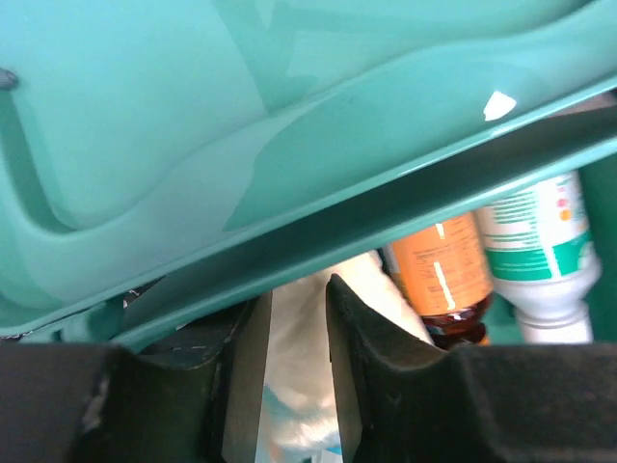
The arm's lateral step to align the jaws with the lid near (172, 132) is 3.7 centimetres left.
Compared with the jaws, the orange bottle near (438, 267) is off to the right.
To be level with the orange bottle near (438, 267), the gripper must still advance 1.1 centimetres.
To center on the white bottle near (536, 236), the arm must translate right.
